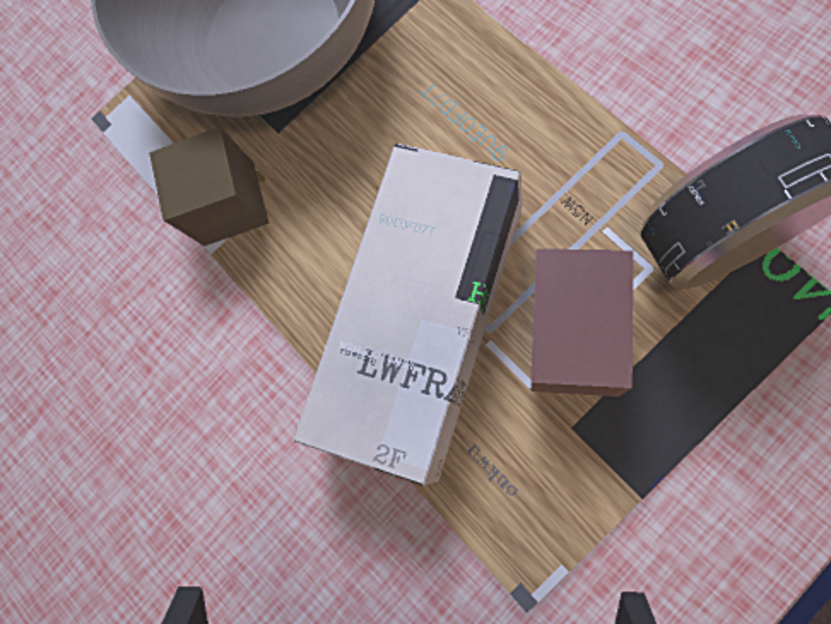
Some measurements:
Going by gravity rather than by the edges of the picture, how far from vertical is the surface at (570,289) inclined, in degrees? 90
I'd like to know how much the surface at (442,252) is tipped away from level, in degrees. 0
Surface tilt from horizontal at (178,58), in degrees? 43
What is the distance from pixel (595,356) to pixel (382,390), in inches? 4
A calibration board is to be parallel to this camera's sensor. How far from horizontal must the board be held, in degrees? 17
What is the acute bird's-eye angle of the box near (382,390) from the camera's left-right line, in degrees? 72
